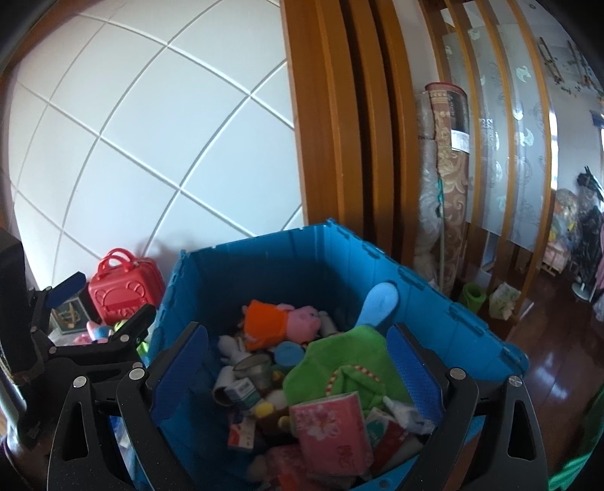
Input: The spot at pixel <262, 237> vs the spot at pixel <297, 423>, which is nearer the lens?
Output: spot at pixel <297, 423>
Input: How do the spot at pixel <196, 287> and the spot at pixel <278, 170> compare, which is closer to the camera?
Output: spot at pixel <196, 287>
Input: what is distance of the spot at pixel <280, 180> to the camera
Give it in centimetres. Digits only.
Output: 83.6
